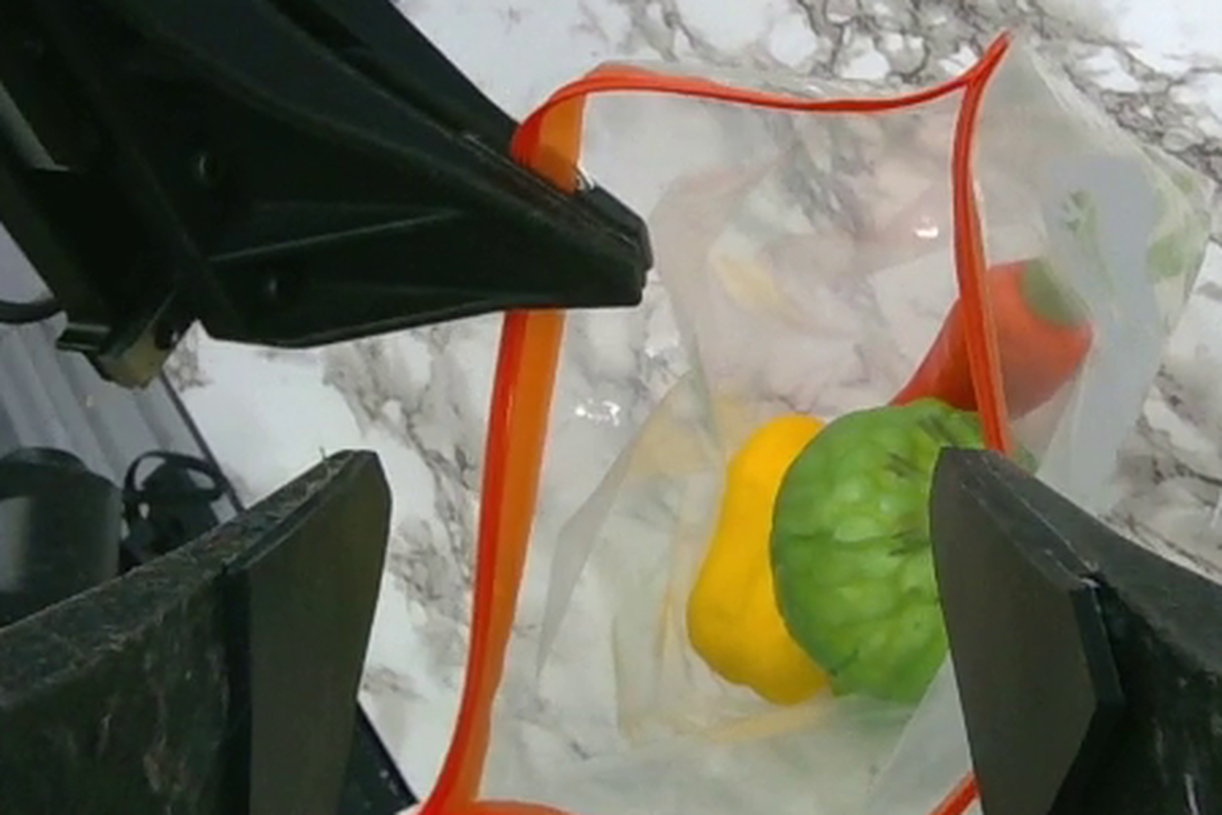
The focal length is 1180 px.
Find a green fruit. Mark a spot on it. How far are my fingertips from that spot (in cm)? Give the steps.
Where the fingertips would meet: pixel (661, 472), depth ≈ 14.9 cm
Green fruit: pixel (854, 578), depth ≈ 27.7 cm
Forward = object depth − fingertip depth = 27.7 − 14.9 = 12.8 cm
Right of the fingertips ≈ 4.0 cm
Down from the fingertips ≈ 4.1 cm
Straight-line distance = √(forward² + right² + down²) = √(12.8² + 4.0² + 4.1²) = 14.0 cm
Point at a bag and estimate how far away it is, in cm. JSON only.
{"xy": [925, 250], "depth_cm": 48.6}
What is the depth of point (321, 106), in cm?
19.3
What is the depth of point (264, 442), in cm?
59.3
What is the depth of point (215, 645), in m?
0.094
